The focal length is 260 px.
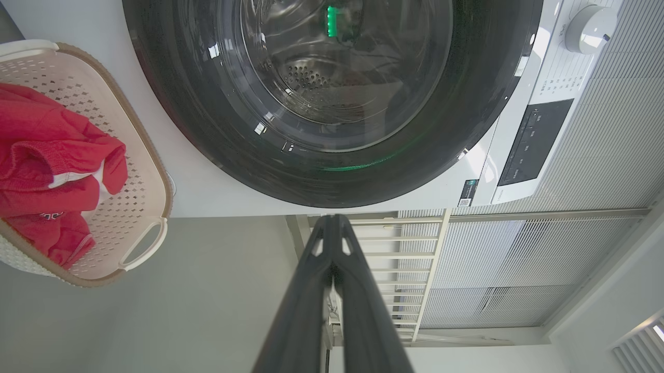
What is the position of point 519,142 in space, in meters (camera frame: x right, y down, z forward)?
(0.298, -0.062, 0.396)

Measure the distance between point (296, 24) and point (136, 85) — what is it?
9.75 inches

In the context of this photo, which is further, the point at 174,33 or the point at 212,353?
the point at 212,353

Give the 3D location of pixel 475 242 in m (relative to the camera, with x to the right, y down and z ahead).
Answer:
(0.984, 0.427, 1.718)

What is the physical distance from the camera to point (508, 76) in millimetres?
293

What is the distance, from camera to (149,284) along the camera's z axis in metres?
0.54

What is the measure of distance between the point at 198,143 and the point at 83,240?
229 mm

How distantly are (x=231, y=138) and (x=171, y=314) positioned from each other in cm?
50.9

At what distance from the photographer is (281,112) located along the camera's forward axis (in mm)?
398

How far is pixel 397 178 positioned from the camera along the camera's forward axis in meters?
0.39

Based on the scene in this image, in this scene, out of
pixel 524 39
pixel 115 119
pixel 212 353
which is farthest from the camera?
pixel 212 353

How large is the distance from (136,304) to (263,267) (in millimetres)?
724

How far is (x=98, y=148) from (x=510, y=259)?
7.356 feet

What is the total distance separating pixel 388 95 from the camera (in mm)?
358

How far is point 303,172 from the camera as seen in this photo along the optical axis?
40.3cm

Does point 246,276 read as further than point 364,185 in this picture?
Yes

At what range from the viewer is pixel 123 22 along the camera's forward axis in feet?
1.00

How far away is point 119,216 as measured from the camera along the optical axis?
16.24 inches

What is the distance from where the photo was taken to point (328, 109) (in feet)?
1.28

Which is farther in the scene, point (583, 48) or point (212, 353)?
point (212, 353)

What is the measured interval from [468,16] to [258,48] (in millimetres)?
268

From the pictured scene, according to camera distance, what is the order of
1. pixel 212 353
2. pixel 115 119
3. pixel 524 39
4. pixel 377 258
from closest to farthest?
pixel 524 39 → pixel 115 119 → pixel 212 353 → pixel 377 258

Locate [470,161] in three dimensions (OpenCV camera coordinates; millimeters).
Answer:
(225, -31, 410)
